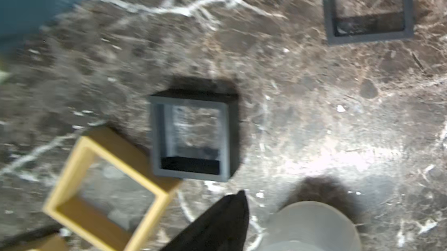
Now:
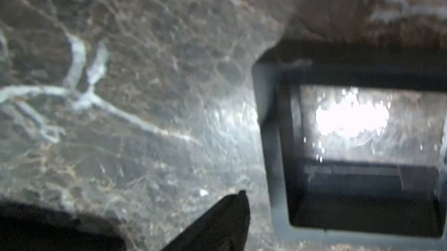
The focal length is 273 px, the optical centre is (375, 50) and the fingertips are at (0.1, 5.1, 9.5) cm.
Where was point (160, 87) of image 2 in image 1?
out of view
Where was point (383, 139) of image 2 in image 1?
[374, 0]
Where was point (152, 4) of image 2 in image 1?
out of view
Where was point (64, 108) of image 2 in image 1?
[222, 8]
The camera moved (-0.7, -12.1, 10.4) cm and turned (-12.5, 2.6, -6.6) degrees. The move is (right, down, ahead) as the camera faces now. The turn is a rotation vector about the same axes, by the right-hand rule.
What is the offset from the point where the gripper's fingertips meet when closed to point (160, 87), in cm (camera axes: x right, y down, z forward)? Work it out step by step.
Match in image 1: out of view, so can't triangulate
Depth by eye: about 10.6 cm
Right of the camera = (x - centre x) * depth / focal length = (160 - 375) * 10.6 / 273 = -8.3 cm
Down from the camera = (y - centre y) * depth / focal length = (87 - 50) * 10.6 / 273 = 1.4 cm
Offset = (right, down, depth) - fingertips = (-8.3, 1.4, 10.6) - (0.1, 5.1, 9.5) = (-8.4, -3.7, 1.1) cm
If I closed now, would that point be between the fingertips? no
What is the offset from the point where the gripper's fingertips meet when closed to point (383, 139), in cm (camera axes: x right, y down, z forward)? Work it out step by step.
Match in image 1: (374, 0)
Lens distortion: small
Without the rotation = (374, 0) rotated by (12.5, -2.6, 6.6) degrees = (371, -66)
Parallax in y = -66 - 139 = -205 px
Pixels from centre = -66 - 50 = -116 px
Depth = (focal length * move down - pixels from centre * move ahead) / parallax = (273 * (-12.1) - (-116) * 10.4) / (-205) = (-3303.3 - (-1206.4)) / (-205) = -2096.9 / (-205) = 10.2 cm
Right of the camera: about 0.3 cm
Down from the camera: about 3.1 cm
Offset = (right, down, depth) - fingertips = (0.3, 3.1, 10.2) - (0.1, 5.1, 9.5) = (0.2, -2.0, 0.7) cm
If I closed now, would that point be between the fingertips? maybe
